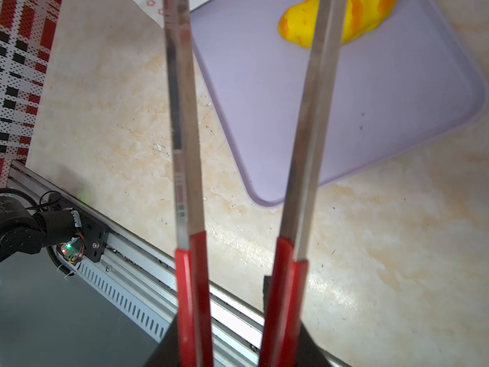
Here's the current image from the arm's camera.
What up/down adjustment of the end effector, in its own frame, centers it on the yellow loaf seen at column 369, row 7? Round it. Spell it out. Five inches up.
Lateral shift needed to align the end effector with the yellow loaf seen at column 369, row 7? Round it. Spell it out. Six inches to the right.
Tell me how the hand must move, in its own frame, to be at the lilac tray seen at column 411, row 85. Round it. Spell it out. Eight inches to the right; three inches up; seven inches forward.
